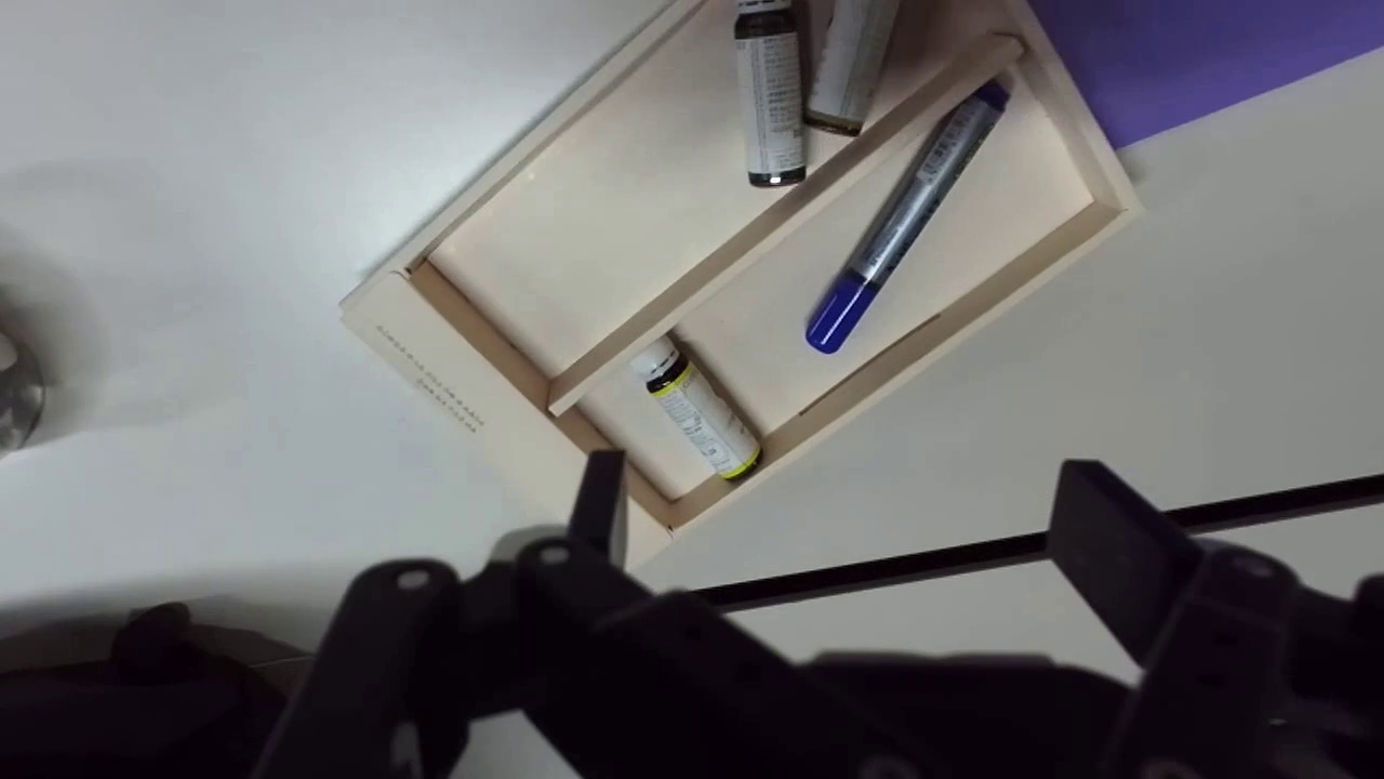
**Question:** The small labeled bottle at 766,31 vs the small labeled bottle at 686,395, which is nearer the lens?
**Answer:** the small labeled bottle at 766,31

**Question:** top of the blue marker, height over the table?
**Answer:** about 2.3 cm

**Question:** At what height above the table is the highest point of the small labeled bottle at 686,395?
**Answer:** about 2.6 cm

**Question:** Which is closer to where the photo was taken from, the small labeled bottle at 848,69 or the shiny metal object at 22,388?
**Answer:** the small labeled bottle

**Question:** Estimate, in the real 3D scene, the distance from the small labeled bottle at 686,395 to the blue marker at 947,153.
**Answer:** about 14.8 cm

